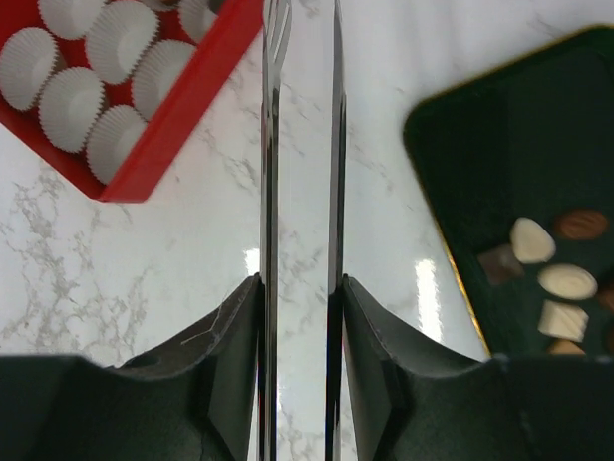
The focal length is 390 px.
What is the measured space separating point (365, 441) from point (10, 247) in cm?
48.2

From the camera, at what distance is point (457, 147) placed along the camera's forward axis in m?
0.330

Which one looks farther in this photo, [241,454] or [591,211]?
[591,211]

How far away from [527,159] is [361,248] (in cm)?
15.7

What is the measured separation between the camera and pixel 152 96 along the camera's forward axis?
362 millimetres

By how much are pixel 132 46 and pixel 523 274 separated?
0.403 m

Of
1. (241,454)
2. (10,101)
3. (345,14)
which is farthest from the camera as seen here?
(10,101)

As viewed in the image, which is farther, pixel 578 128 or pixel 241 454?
pixel 578 128

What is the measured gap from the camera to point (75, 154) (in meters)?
0.379

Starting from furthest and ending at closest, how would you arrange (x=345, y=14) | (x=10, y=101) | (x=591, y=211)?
(x=10, y=101) → (x=345, y=14) → (x=591, y=211)

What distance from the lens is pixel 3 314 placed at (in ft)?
1.422

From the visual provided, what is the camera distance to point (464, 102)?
32.6 cm

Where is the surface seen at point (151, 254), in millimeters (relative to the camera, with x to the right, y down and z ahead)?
(-159, 25, 395)

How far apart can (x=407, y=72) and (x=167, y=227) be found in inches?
10.57

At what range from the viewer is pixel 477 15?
32.7 cm

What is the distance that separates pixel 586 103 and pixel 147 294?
43.2 centimetres

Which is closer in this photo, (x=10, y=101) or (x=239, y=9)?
(x=239, y=9)

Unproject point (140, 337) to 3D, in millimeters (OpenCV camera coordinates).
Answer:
(-173, 111, 401)

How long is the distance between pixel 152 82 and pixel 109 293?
0.219 m

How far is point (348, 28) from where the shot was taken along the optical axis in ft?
1.140

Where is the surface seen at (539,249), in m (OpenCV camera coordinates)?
(0.185, 0.015, 0.308)

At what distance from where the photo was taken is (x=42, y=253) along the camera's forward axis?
42.0cm

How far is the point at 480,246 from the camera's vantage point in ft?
1.084
